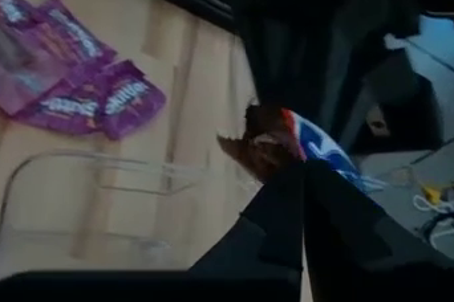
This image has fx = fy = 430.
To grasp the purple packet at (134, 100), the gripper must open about 6.2 centimetres.
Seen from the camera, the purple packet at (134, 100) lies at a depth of 42.0 centimetres.
